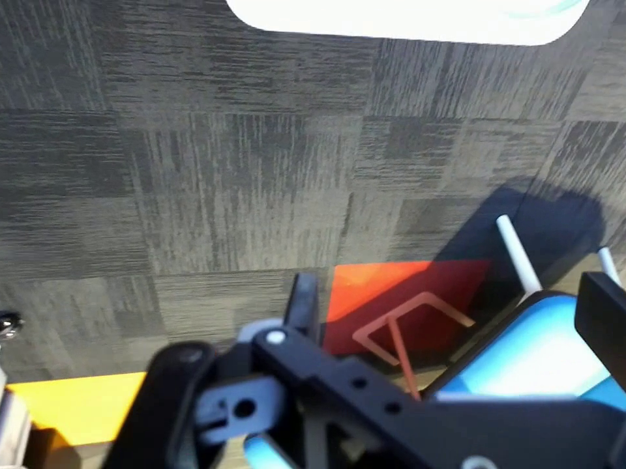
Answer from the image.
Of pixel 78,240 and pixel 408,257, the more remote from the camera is pixel 408,257.
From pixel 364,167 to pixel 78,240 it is 3 ft.
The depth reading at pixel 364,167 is 5 ft.
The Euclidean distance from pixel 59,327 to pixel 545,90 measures 6 ft.
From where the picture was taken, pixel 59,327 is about 6 ft away.
